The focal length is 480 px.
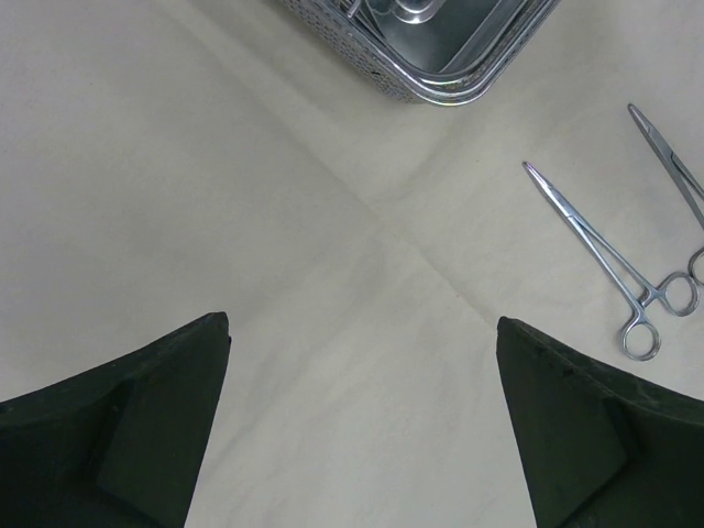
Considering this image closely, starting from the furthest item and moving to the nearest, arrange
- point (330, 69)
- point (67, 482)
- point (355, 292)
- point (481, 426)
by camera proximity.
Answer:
point (481, 426) → point (355, 292) → point (330, 69) → point (67, 482)

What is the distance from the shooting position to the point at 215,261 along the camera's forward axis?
275 millimetres

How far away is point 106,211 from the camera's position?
0.263 meters

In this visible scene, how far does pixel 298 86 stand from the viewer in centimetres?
26.1

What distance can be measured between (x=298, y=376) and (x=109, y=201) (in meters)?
0.147

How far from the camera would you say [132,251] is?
0.269 m

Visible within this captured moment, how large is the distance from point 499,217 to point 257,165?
147mm

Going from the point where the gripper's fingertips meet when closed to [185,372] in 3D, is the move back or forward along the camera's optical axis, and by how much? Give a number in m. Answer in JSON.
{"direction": "back", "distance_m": 0.035}

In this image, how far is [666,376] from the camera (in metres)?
0.325

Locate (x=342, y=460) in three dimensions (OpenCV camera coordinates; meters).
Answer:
(-0.006, 0.128, 0.309)

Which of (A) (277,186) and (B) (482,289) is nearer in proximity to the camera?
(A) (277,186)

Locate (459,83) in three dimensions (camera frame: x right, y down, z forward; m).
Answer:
(0.047, -0.079, 0.206)

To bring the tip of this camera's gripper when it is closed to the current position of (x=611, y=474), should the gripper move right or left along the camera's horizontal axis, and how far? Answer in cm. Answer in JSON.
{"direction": "right", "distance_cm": 4.1}

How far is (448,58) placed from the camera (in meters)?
0.264

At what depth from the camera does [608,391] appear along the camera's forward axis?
0.270 feet

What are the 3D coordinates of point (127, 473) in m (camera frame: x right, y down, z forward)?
(-0.041, 0.038, 0.087)

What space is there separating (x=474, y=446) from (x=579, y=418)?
25.0 centimetres

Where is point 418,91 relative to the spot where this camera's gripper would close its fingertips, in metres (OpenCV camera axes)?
(0.026, -0.093, 0.054)

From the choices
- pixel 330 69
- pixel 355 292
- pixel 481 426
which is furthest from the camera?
pixel 481 426

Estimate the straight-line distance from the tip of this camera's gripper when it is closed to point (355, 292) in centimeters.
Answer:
13.8

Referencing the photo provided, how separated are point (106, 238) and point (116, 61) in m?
0.093

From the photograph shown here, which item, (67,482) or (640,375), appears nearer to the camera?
(67,482)

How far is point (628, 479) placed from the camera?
7.3 cm

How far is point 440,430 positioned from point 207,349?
0.740 feet

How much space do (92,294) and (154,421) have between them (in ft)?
0.665

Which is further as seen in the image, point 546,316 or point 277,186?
point 546,316

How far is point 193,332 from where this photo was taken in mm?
124
